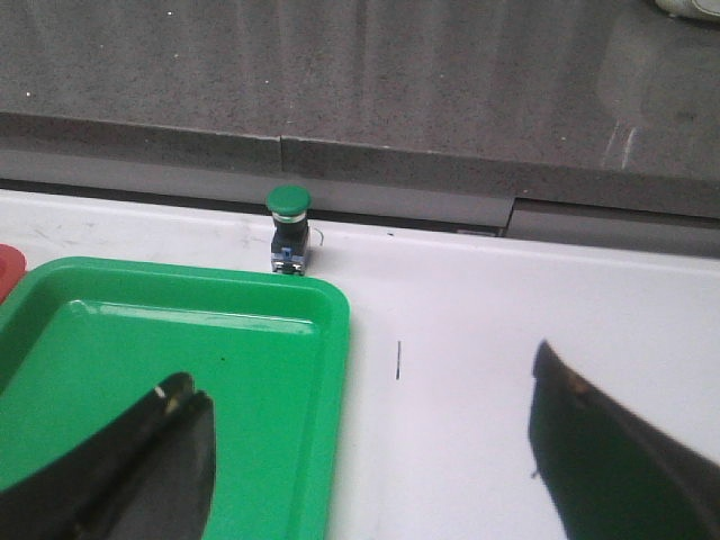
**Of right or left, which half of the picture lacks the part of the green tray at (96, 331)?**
Right

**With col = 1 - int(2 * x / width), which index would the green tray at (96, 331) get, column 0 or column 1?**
Column 1

